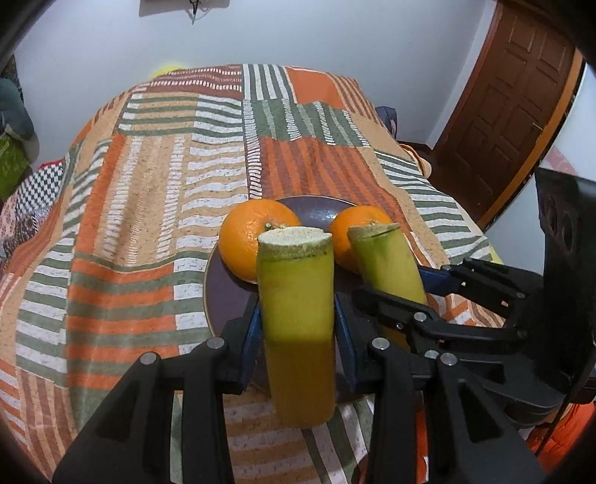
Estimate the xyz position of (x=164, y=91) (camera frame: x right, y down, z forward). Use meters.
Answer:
(-0.219, -0.246, 0.270)

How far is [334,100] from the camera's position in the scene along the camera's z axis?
41.8cm

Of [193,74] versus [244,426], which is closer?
[244,426]

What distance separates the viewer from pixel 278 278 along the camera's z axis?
3.65 inches

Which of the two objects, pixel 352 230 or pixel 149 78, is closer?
pixel 352 230

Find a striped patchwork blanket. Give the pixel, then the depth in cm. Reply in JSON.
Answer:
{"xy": [149, 209], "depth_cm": 21.3}

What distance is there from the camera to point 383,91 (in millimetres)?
1237

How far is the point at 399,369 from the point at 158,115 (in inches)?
15.02

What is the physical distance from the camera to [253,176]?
0.257 meters

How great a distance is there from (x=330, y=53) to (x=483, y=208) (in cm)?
162.4

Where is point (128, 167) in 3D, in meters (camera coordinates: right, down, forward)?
(-0.201, -0.088, 0.209)

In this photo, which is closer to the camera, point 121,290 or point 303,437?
point 303,437

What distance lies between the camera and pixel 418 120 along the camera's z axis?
1.550 meters

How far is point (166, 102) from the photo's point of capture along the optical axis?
0.266m

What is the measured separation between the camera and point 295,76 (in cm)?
42.6

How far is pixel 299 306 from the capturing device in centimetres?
9.3

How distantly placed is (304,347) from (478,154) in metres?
2.076

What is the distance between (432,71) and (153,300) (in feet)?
6.539
